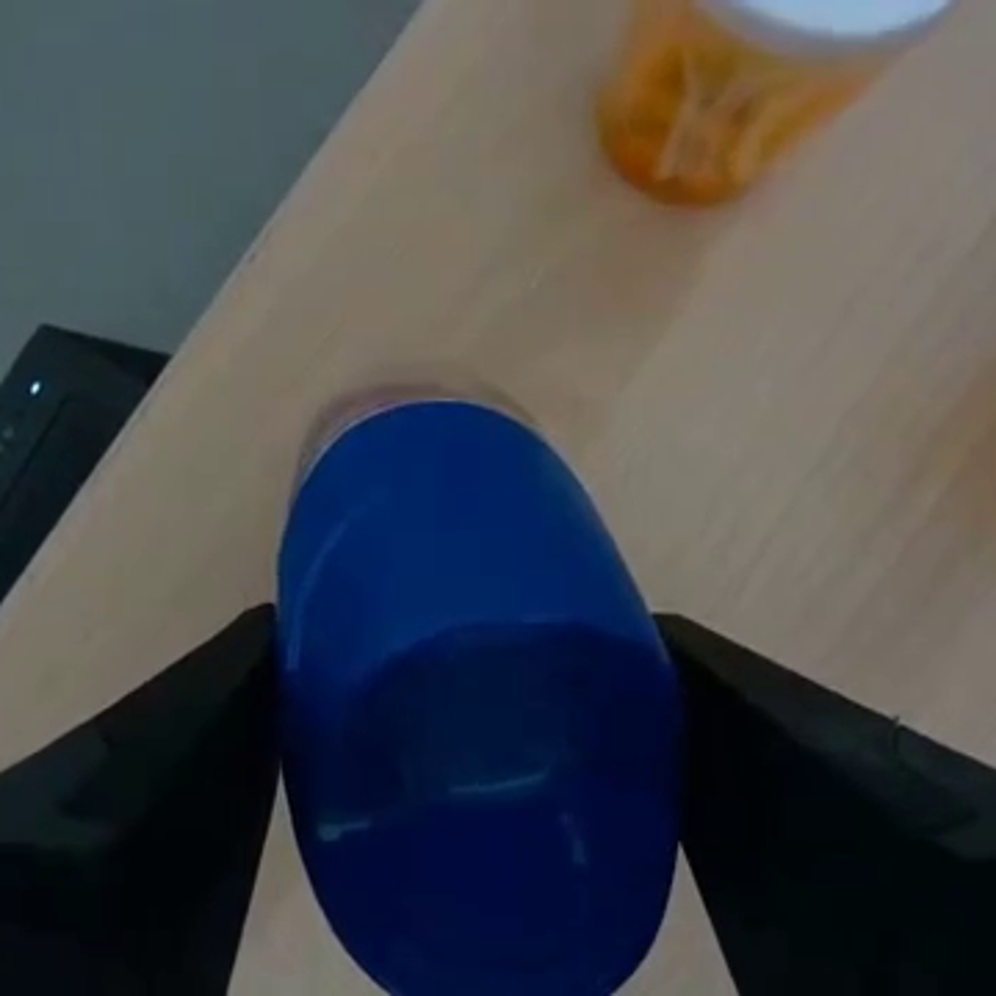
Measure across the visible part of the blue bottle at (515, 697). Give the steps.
Real size ≈ 3.8 cm
Edge pixels: (280, 697), (679, 697)
Size in the image = 679 - 280 = 399 px
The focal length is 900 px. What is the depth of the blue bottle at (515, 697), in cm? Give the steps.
Distance from the camera = focal length * real size / size in the image = 900 * 3.8 / 399 = 8.6 cm
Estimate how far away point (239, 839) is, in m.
0.085
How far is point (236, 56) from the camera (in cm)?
116.2
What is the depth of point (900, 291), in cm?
17.9
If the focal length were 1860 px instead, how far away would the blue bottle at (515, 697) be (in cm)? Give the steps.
Distance from the camera = focal length * real size / size in the image = 1860 * 3.8 / 399 = 17.7 cm
